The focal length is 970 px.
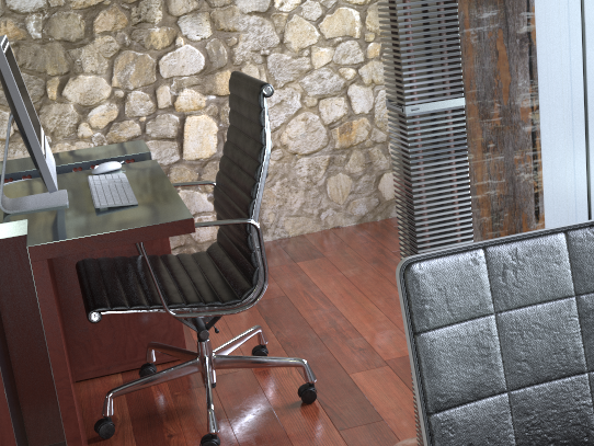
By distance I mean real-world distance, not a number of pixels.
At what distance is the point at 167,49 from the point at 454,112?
9.77 feet

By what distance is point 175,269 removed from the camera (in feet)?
10.2

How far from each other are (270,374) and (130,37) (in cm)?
189

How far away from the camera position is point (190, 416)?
308cm

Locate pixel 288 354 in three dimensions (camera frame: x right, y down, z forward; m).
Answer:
(-0.03, 0.47, 3.46)

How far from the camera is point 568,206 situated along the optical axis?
6.05 ft

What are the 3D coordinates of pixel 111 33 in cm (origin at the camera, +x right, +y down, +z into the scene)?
(-84, -86, 443)

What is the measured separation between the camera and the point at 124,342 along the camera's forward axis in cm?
346

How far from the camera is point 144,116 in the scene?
15.0 feet

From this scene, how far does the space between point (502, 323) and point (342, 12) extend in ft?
11.2

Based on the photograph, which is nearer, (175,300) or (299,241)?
(175,300)

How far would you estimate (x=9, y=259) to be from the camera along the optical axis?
276cm

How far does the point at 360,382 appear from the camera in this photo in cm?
317

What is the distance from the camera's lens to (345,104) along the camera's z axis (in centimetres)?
478

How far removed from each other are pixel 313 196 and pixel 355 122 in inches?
16.8

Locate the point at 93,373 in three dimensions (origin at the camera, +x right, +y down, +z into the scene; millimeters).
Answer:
(-712, 527, 3456)

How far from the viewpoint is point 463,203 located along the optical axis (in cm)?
177

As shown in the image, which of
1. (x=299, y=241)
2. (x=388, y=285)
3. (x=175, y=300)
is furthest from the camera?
(x=299, y=241)

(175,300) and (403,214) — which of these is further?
(175,300)

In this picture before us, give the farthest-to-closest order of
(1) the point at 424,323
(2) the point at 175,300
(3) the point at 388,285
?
(3) the point at 388,285
(2) the point at 175,300
(1) the point at 424,323

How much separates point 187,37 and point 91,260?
65.9 inches

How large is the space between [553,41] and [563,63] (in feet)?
0.15

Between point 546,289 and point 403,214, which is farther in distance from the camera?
point 403,214
